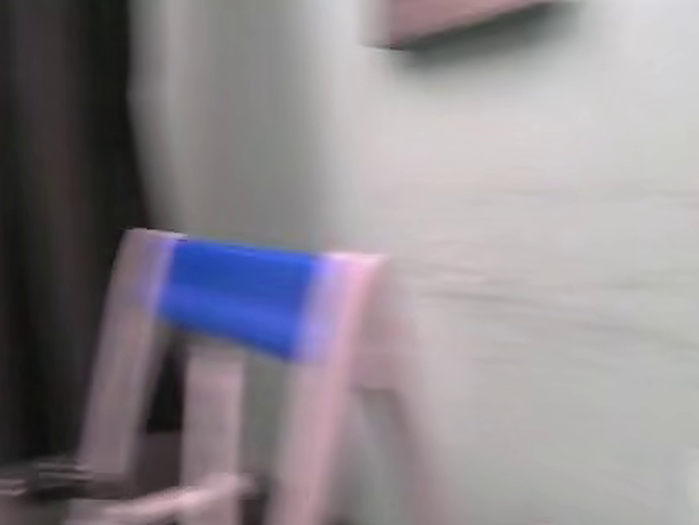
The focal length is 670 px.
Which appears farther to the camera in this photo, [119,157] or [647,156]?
[119,157]

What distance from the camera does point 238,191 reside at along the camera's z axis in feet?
4.055

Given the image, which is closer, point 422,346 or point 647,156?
point 647,156

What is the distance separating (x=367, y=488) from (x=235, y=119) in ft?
2.240

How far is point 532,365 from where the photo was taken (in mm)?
755

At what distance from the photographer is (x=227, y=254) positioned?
504 mm

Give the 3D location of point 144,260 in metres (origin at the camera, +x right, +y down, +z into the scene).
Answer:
(-0.184, -0.001, 0.606)

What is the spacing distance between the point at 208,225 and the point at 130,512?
2.611ft

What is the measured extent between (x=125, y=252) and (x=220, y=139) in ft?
1.023

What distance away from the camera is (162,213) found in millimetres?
1157

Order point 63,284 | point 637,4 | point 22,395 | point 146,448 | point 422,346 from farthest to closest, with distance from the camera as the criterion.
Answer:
point 22,395 > point 63,284 > point 422,346 > point 146,448 > point 637,4

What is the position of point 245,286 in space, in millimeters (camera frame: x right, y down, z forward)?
(-73, 17, 475)

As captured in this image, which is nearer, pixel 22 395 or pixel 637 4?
pixel 637 4

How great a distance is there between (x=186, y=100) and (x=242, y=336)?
3.239 feet

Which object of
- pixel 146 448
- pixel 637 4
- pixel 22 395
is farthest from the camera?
pixel 22 395

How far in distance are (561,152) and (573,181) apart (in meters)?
0.034

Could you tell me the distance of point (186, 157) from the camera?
1.378 meters

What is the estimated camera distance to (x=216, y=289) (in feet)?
1.668

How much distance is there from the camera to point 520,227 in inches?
29.74

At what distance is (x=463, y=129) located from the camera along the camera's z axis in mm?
810

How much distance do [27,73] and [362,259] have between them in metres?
0.811

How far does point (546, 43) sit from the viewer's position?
711 millimetres

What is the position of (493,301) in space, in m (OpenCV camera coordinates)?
(0.173, 0.047, 0.792)
